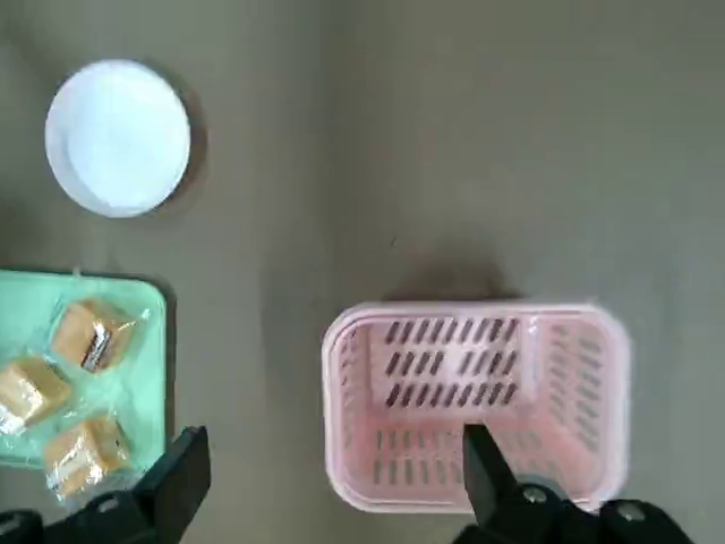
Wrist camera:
### How far does the emptied small pink basket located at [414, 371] sit to either side of the jaws?
Should be 7.0 centimeters right.

### How much reach is still needed along the approach axis to get level with the emptied small pink basket?
It's 38.6 centimeters.

